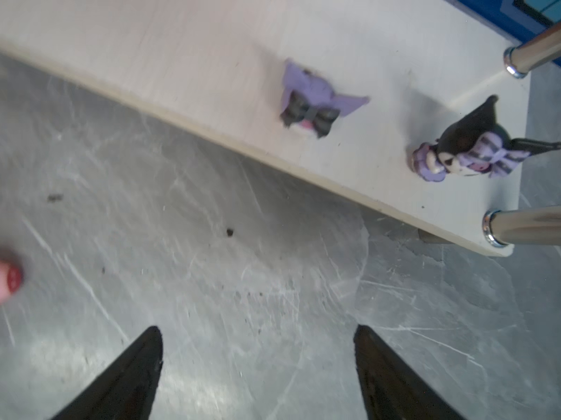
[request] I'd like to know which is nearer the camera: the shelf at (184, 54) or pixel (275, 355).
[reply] shelf at (184, 54)
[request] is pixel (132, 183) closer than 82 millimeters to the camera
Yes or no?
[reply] No.
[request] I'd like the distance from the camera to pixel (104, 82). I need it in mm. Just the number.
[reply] 135
